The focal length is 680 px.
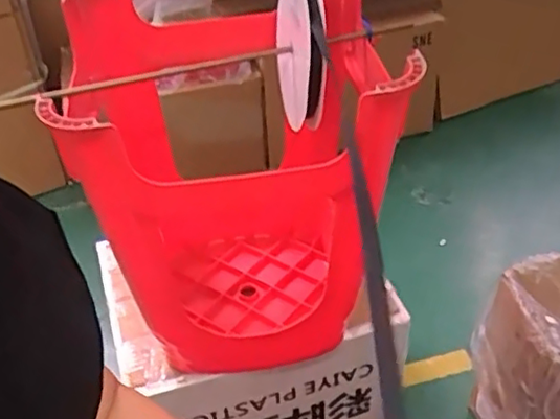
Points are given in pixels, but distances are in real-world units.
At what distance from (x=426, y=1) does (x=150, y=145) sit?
3.658ft

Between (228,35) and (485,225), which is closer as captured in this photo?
(228,35)

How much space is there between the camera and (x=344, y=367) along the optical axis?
40.16 inches

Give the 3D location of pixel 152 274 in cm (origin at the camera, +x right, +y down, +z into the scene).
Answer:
(-14.6, 7.4, 77.6)

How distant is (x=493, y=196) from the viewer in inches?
66.70

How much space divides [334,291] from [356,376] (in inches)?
9.09

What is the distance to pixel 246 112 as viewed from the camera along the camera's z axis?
5.447 ft

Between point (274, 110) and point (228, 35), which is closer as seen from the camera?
point (228, 35)

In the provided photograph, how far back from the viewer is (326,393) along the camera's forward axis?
1033 mm

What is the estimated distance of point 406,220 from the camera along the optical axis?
170.7 centimetres

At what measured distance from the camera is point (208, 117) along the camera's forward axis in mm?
1697

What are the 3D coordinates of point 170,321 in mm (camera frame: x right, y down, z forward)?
(-137, 139, 846)

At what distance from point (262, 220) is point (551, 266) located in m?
0.449

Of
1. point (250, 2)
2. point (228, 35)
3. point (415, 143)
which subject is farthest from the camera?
point (415, 143)

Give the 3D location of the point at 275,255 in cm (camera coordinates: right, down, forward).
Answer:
(-0.7, 7.3, 108.7)

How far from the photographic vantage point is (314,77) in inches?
30.73

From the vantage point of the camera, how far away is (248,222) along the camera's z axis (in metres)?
1.111

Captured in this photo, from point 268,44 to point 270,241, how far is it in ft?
1.155

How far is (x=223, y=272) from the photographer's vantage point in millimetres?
1066

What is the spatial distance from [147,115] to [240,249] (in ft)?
0.929

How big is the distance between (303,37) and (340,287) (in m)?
0.314

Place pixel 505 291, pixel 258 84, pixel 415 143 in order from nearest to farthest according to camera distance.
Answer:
pixel 505 291, pixel 258 84, pixel 415 143

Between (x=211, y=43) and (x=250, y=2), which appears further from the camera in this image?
(x=250, y=2)
